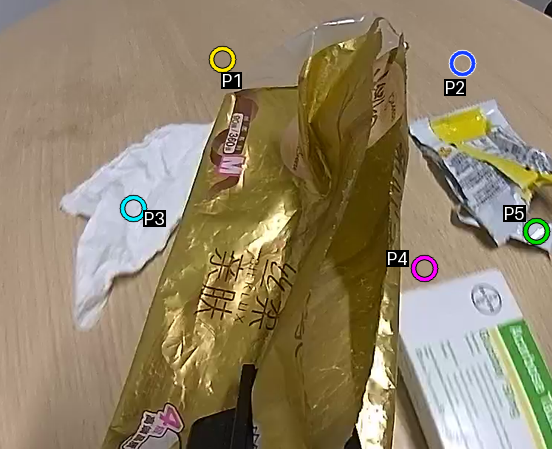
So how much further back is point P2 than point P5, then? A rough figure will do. about 14 centimetres
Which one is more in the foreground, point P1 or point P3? point P3
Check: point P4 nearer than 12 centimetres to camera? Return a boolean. false
